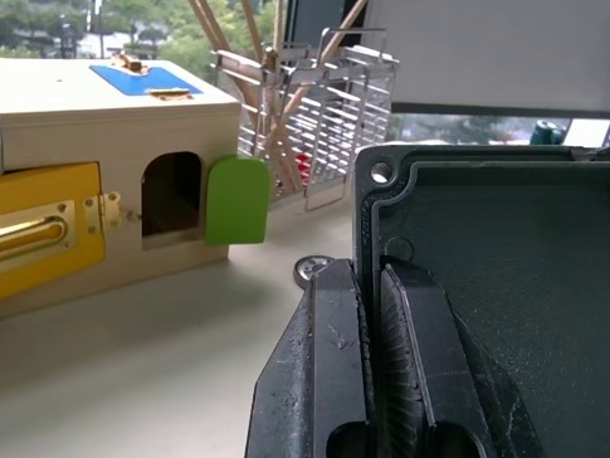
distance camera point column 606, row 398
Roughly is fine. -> It's about 11 centimetres away.
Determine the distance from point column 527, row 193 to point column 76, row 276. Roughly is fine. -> roughly 29 centimetres
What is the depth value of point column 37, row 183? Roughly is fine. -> I'd estimate 28 centimetres.
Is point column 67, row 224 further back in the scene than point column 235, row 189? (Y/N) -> N
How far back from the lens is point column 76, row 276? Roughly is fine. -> The depth is 32 centimetres.
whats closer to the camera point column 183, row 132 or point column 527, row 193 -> Going with point column 527, row 193.
